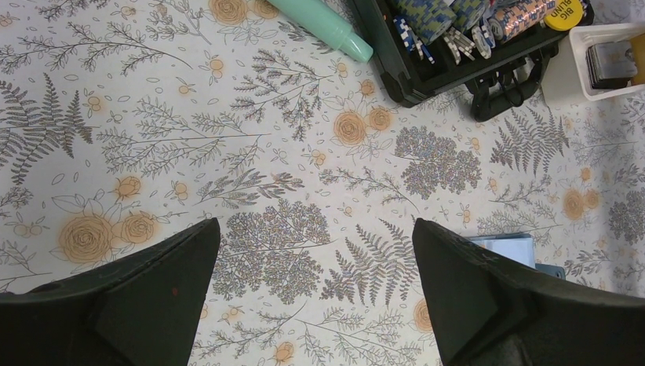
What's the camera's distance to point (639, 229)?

About 53.2 cm from the camera.

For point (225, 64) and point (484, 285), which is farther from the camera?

It would be point (225, 64).

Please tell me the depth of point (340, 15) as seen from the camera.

I'd estimate 39.4 cm.

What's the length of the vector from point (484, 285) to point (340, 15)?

~38.1 cm

